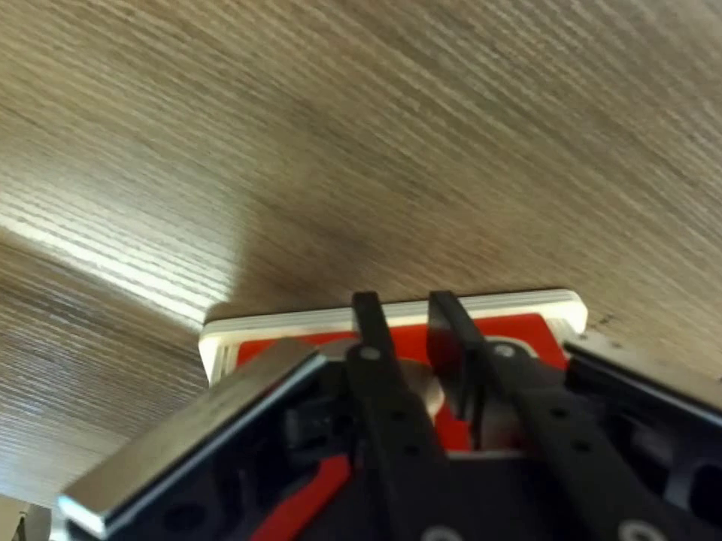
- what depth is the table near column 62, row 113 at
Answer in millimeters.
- 167 millimetres
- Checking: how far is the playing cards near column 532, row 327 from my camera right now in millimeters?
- 206 millimetres
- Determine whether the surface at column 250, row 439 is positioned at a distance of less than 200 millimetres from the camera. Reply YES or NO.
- YES
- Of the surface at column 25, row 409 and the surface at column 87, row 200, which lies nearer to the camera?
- the surface at column 87, row 200
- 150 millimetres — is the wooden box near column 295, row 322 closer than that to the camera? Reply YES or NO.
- NO
